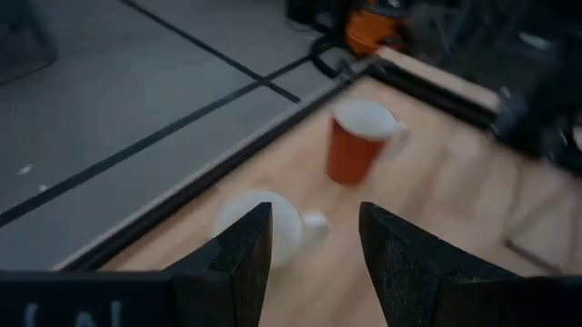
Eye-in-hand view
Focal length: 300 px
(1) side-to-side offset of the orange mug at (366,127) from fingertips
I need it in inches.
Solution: right by 3.7 in
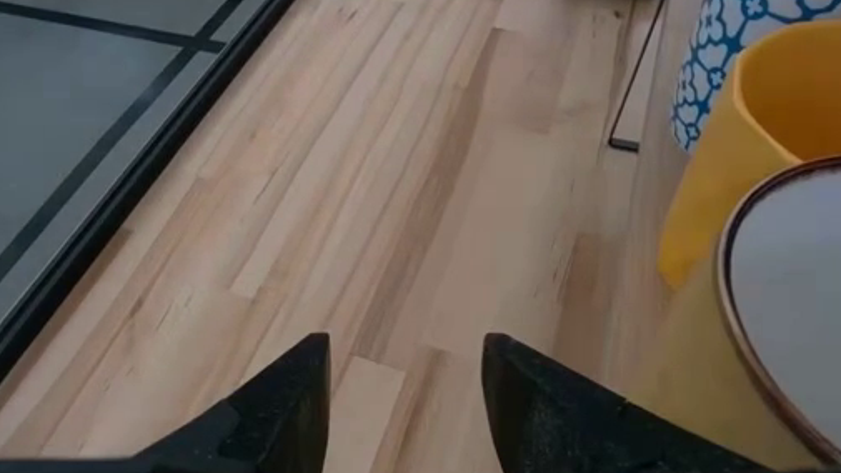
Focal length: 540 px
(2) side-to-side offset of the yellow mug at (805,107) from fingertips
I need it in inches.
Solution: right by 6.3 in
